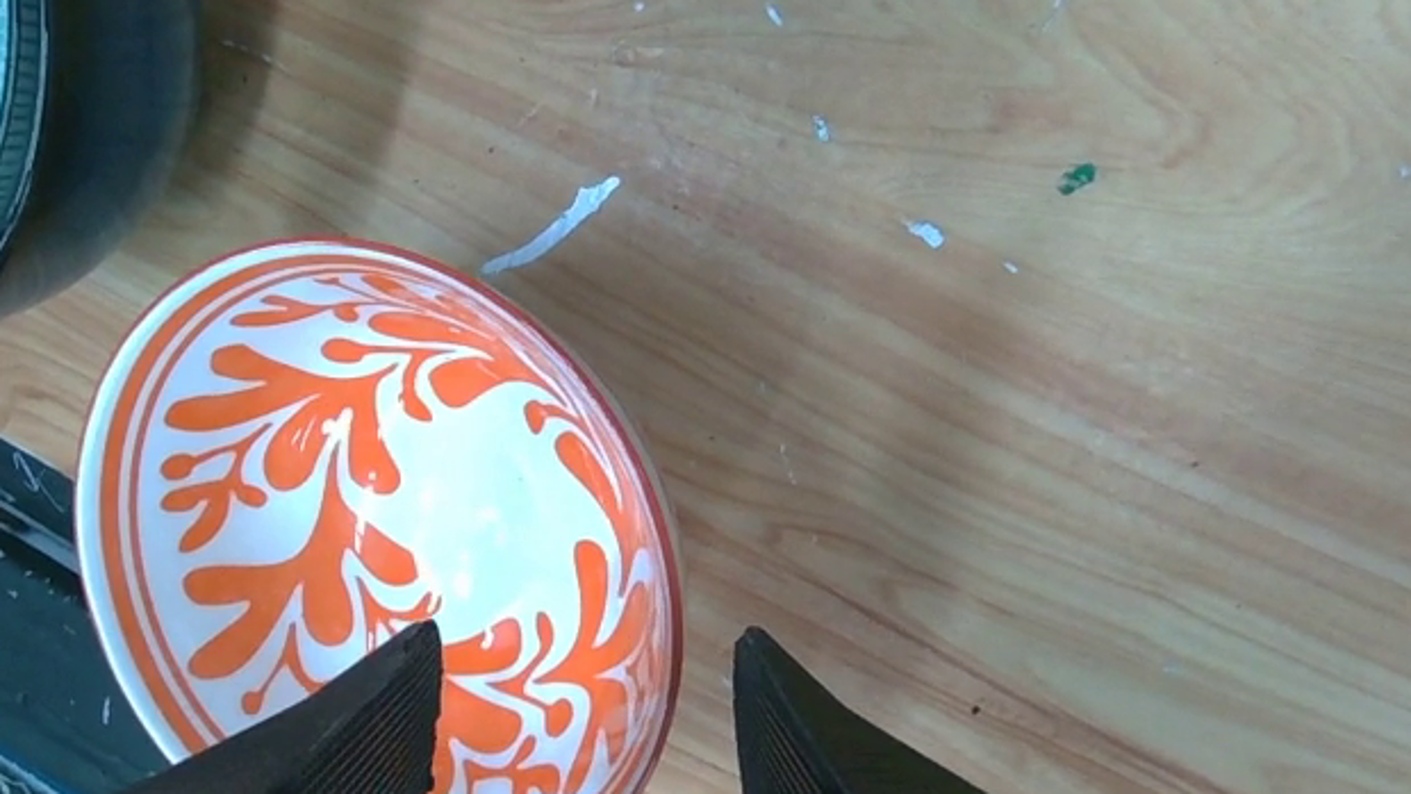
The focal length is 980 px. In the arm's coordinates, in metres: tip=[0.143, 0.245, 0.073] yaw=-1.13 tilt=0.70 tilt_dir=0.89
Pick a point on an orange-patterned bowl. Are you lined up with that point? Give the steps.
Orange-patterned bowl: at (360, 472)
Spot straight below the gripper: (693, 545)
Offset right in the image ≈ -0.066 m
Offset up in the image ≈ 0.015 m
Image right, in the arm's axes = (cos(yaw), sin(yaw)) = (cos(-1.13), sin(-1.13)) = (0.427, -0.904)
Image up, in the arm's axes = (-sin(yaw), cos(yaw)) = (0.904, 0.427)
Move = offset right × image right + offset up × image up = -0.066 × (0.427, -0.904) + 0.015 × (0.904, 0.427) = (-0.015, 0.066) m
New position = tip + move = (0.143, 0.245) + (-0.015, 0.066) = (0.128, 0.311) m
Length of the move = √((-0.015)² + 0.066²) = 0.068 m
Lined up (within 0.02 m)? 0.068 ≥ 0.02, so no
